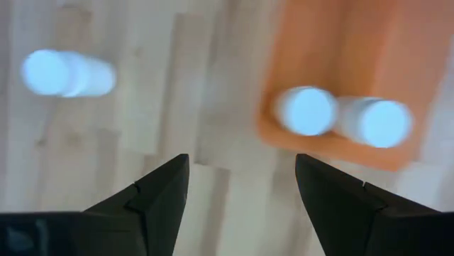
Vertical direction from the tool axis to the basket at (340, 57) in wrist view = Up
the basket at (340, 57) approach depth from the fingertips = 15.1 centimetres
lateral correction for the basket at (340, 57) = Right
